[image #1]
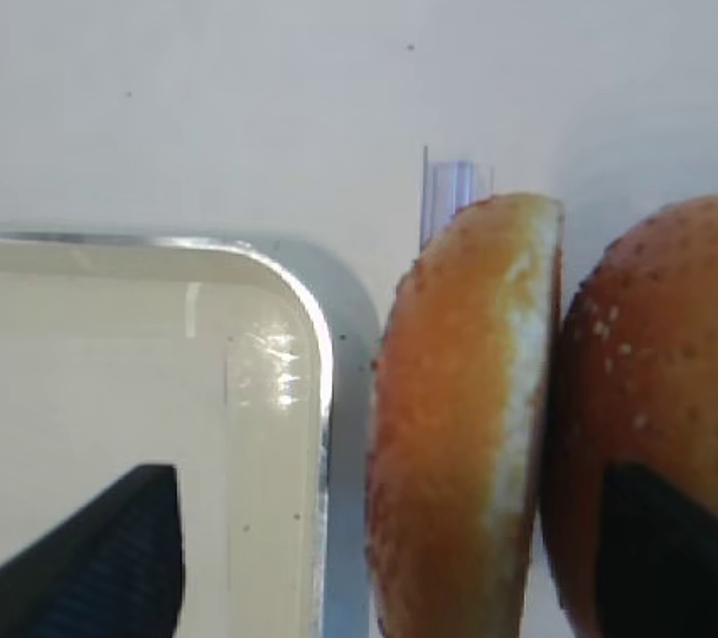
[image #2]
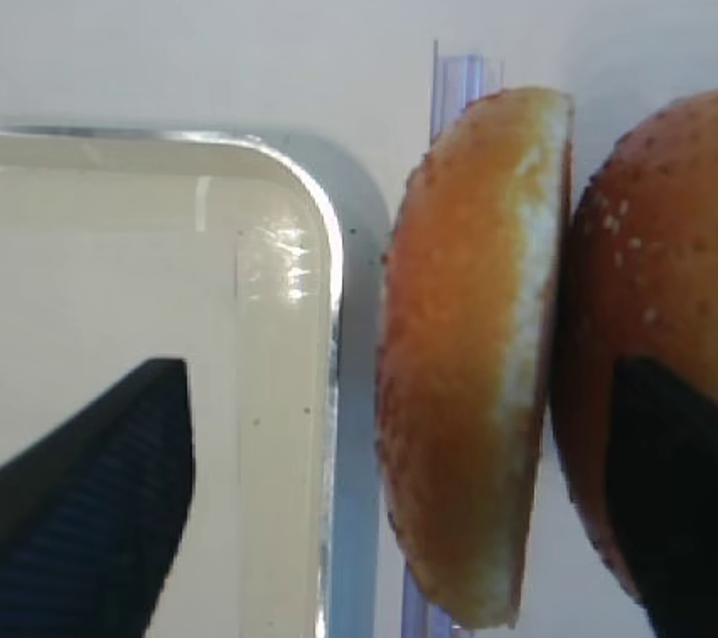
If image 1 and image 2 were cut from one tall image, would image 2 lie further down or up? down
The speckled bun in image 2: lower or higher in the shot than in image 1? higher
